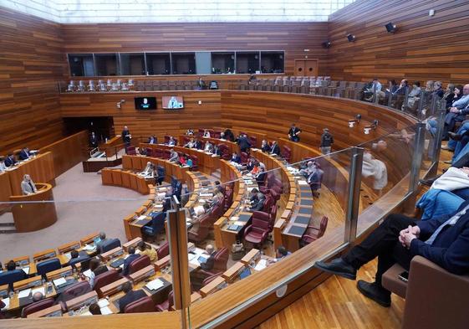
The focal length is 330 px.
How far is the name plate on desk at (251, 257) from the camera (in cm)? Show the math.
Opposite edges: (243, 263), (259, 250)
True size ≈ 28.2 cm
Size in the image = sqrt((259 - 243)^2 + (263 - 250)^2) = 21 px
Distance = focal length * true size / size in the image = 330 * 28.2 / 21 = 443.1 cm
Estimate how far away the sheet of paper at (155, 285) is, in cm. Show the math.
Opposite edges: (147, 288), (162, 280)
True size ≈ 23.4 cm
Size in the image = sqrt((162 - 147)^2 + (288 - 280)^2) = 17 px
Distance = focal length * true size / size in the image = 330 * 23.4 / 17 = 454.2 cm
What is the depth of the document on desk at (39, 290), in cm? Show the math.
Opposite edges: (31, 291), (45, 291)
True size ≈ 20.3 cm
Size in the image = 45 - 31 = 14 px
Distance = focal length * true size / size in the image = 330 * 20.3 / 14 = 478.5 cm
